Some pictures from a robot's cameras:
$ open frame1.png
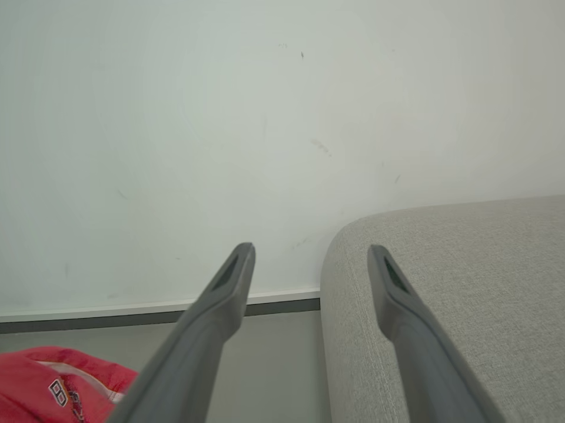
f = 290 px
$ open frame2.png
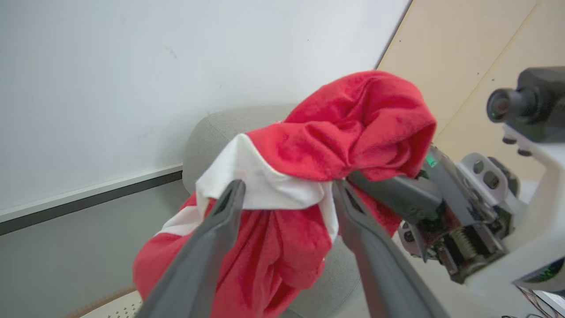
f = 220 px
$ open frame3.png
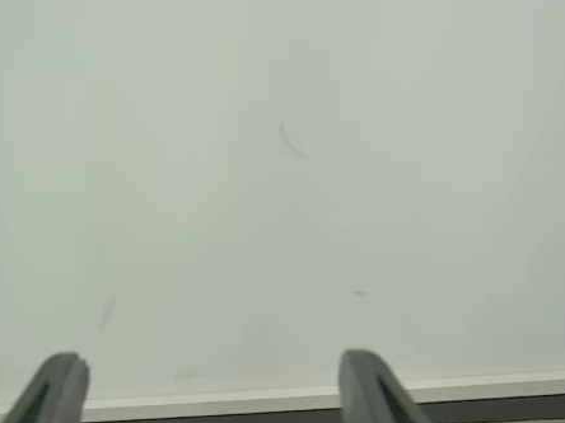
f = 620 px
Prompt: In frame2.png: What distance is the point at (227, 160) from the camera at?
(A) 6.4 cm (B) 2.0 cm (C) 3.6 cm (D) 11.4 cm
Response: D

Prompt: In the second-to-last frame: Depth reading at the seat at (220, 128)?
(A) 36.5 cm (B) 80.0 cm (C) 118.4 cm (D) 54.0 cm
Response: D

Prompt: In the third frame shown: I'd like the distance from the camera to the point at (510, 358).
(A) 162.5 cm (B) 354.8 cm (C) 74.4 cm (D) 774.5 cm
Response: C

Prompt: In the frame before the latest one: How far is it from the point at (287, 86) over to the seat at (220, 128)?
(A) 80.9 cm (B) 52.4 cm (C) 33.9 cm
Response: B

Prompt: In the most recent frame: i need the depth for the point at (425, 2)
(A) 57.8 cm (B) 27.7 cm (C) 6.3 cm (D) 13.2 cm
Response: A

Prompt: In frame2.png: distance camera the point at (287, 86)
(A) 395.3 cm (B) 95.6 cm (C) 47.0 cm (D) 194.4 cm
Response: B

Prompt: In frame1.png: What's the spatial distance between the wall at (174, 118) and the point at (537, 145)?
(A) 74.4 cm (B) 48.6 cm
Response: A

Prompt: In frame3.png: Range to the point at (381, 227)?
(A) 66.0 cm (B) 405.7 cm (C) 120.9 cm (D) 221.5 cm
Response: A

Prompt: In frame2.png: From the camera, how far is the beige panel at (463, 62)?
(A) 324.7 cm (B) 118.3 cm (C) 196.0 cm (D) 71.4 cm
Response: B

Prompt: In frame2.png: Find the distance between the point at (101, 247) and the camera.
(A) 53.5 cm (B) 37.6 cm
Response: A

